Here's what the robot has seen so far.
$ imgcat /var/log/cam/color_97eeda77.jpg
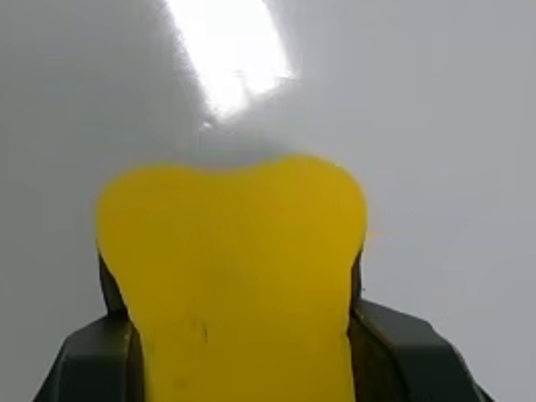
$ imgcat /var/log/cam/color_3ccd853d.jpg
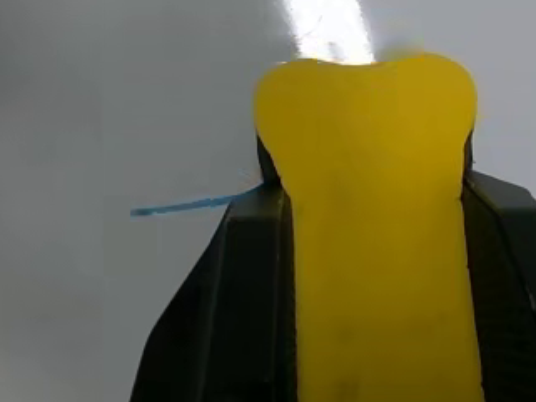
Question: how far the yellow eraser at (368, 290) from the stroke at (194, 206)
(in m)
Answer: 0.048 meters.

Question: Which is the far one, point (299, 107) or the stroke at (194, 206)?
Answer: The stroke at (194, 206).

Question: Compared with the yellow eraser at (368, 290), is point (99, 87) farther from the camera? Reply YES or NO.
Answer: YES.

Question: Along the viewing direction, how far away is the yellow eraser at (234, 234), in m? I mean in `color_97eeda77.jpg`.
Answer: 0.094 meters.

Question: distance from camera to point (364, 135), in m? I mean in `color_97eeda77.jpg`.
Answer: 0.130 meters.

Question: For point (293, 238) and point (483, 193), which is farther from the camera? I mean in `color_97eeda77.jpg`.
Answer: Point (483, 193).

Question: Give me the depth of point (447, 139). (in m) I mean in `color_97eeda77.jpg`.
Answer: 0.131 meters.

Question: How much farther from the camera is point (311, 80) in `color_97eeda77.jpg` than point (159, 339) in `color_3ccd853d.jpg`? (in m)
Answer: 0.062 meters.

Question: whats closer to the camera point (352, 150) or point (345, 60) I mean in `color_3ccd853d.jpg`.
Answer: Point (352, 150).

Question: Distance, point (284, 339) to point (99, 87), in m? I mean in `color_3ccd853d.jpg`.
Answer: 0.077 meters.

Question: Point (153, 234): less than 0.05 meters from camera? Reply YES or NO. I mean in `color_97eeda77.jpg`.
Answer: NO.

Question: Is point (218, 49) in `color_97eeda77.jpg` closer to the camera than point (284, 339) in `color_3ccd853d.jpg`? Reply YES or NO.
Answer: NO.

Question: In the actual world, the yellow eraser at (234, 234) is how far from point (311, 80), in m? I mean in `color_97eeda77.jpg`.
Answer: 0.046 meters.

